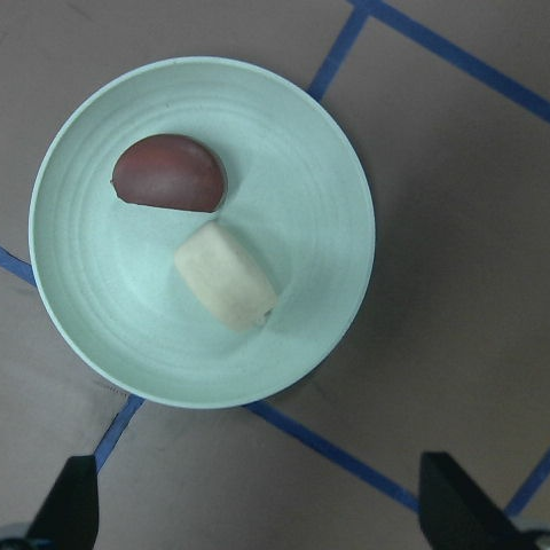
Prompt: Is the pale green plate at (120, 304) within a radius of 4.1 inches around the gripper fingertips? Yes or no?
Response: no

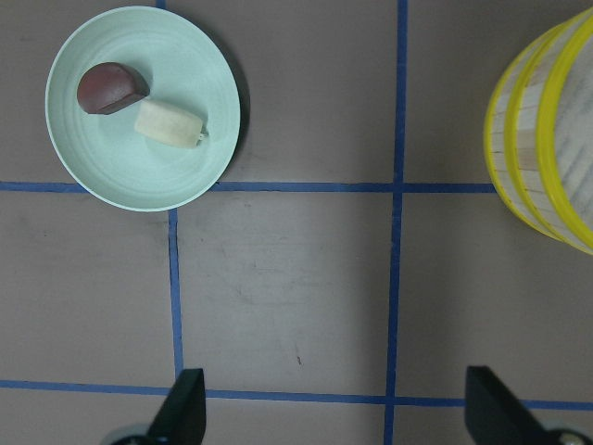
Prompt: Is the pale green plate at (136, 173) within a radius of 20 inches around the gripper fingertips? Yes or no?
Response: yes

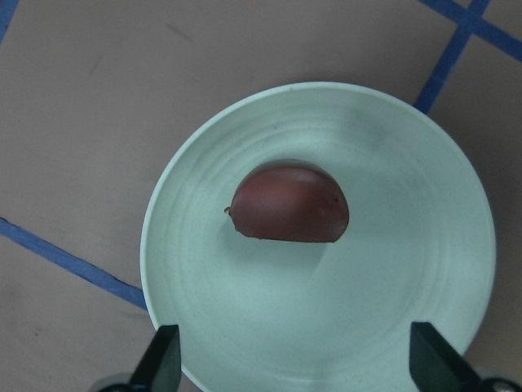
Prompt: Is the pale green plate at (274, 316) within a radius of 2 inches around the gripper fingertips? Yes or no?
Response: no

